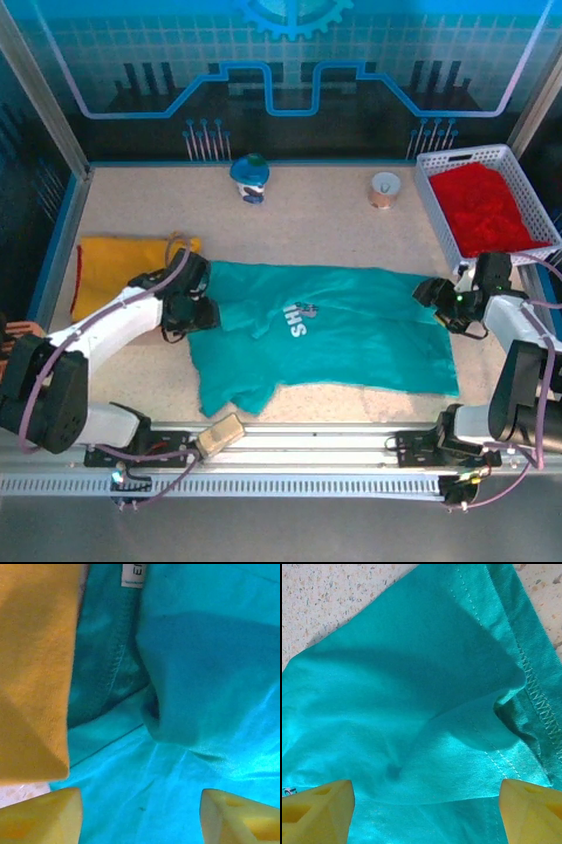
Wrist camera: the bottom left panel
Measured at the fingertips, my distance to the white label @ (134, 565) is 3.9 inches.
